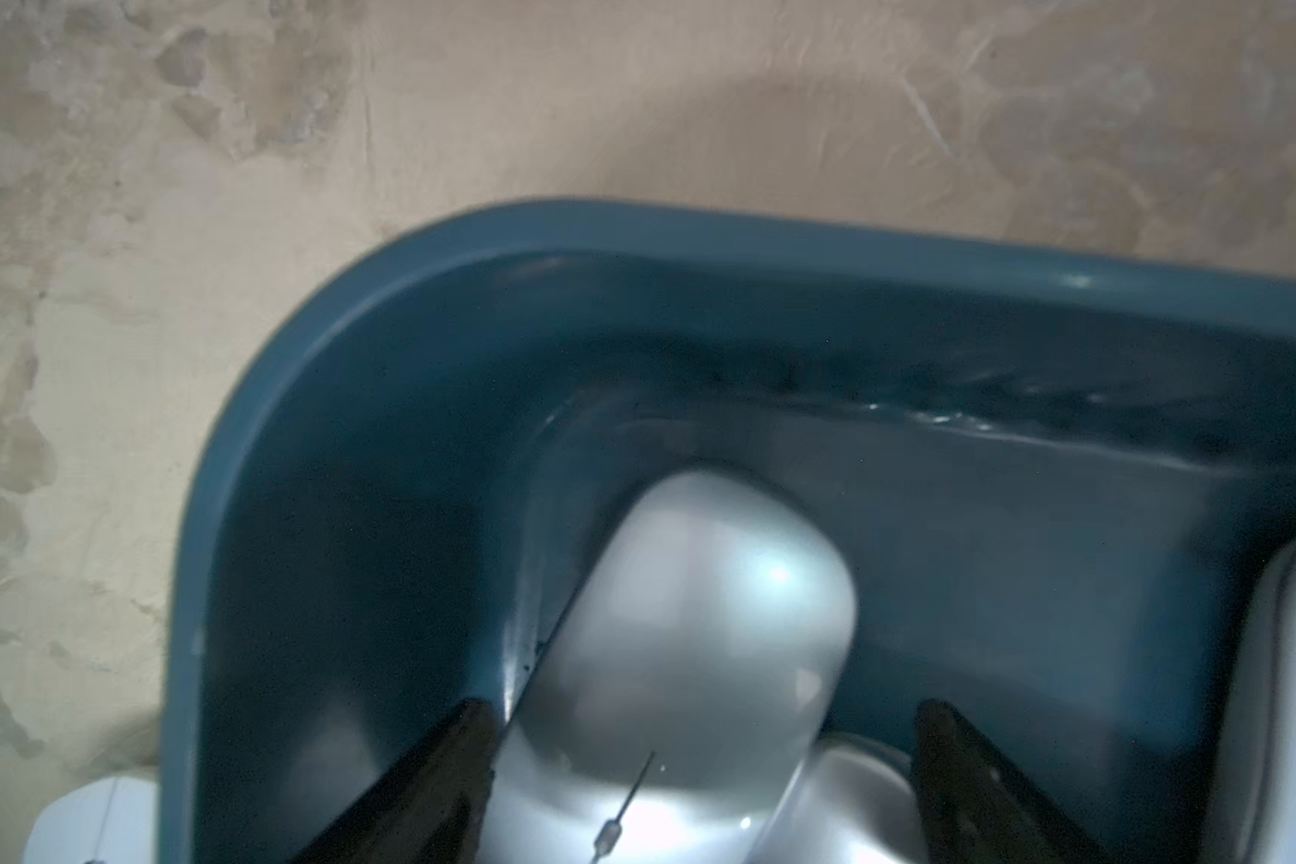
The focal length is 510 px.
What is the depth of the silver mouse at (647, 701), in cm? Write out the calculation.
Real size ≈ 5.7 cm
Opposite edges: (543, 652), (799, 773)
Size in the image = √((799 - 543)² + (773 - 652)²) = 283 px
Distance from the camera = focal length · real size / size in the image = 510 · 5.7 / 283 = 10.3 cm
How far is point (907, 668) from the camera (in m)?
0.122
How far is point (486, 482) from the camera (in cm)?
11.5
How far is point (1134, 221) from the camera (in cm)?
11.4
